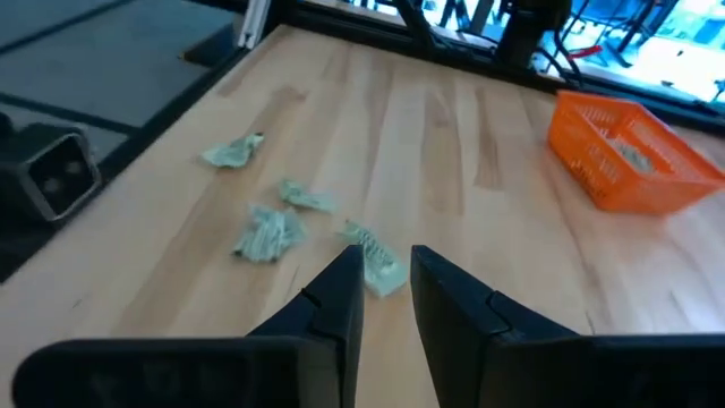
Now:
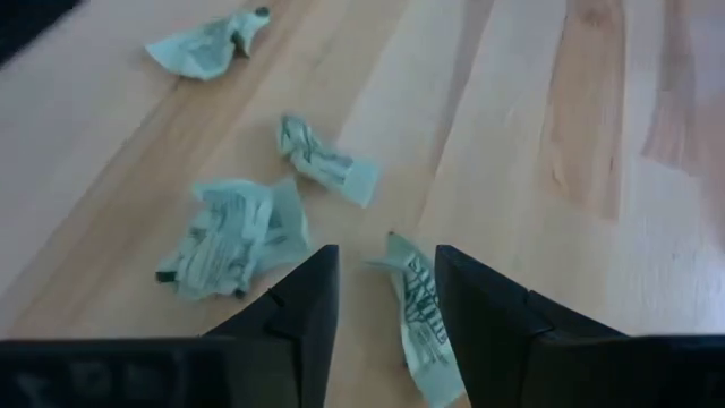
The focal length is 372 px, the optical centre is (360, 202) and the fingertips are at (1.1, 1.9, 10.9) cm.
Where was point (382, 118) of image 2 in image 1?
[333, 177]
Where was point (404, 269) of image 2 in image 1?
[356, 235]
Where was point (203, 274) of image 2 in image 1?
[259, 247]
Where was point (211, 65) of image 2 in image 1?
[238, 159]
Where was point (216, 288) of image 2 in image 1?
[265, 254]
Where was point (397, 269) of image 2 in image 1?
[352, 236]
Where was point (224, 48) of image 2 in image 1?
[244, 151]
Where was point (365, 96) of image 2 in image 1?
[322, 168]
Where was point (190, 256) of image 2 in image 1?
[251, 240]
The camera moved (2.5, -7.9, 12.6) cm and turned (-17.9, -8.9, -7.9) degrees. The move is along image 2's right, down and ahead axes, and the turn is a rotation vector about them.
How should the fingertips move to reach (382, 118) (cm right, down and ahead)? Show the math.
Match in image 1: (333, 177)
Lens distortion: small
With the camera's turn undone = (333, 177) rotated by (17.9, 8.9, 7.9) degrees = (404, 54)
Disparity in y = 54 - 118 = -64 px
Pixels from centre = 54 - 202 = -148 px
Depth = (focal length × move down - pixels from centre × move ahead) / disparity = (372 × (-7.9) - (-148) × 12.6) / (-64) = (-2938.8 - (-1864.8)) / (-64) = -1074 / (-64) = 16.8 cm
Right of the camera = (x - centre x) × depth / focal length = (382 - 360) × 16.8 / 372 = 1.0 cm
Down from the camera = (y - centre y) × depth / focal length = (118 - 202) × 16.8 / 372 = -3.8 cm
Offset = (right, down, depth) - fingertips = (1.0, -3.8, 16.8) - (1.1, 1.9, 10.9) = (-0.1, -5.7, 5.9) cm
If I closed now, would that point be between the fingertips? no
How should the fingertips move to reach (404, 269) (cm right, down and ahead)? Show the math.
Match in image 1: (356, 235)
Lens distortion: small
With the camera's turn undone = (356, 235) rotated by (17.9, 8.9, 7.9) degrees = (419, 120)
Disparity in y = 120 - 269 = -149 px
Pixels from centre = 120 - 202 = -82 px
Depth = (focal length × move down - pixels from centre × move ahead) / disparity = (372 × (-7.9) - (-82) × 12.6) / (-149) = (-2938.8 - (-1033.2)) / (-149) = -1905.6 / (-149) = 12.8 cm
Right of the camera = (x - centre x) × depth / focal length = (404 - 360) × 12.8 / 372 = 1.5 cm
Down from the camera = (y - centre y) × depth / focal length = (269 - 202) × 12.8 / 372 = 2.3 cm
Offset = (right, down, depth) - fingertips = (1.5, 2.3, 12.8) - (1.1, 1.9, 10.9) = (0.4, 0.4, 1.9) cm
If I closed now, would that point be between the fingertips? no
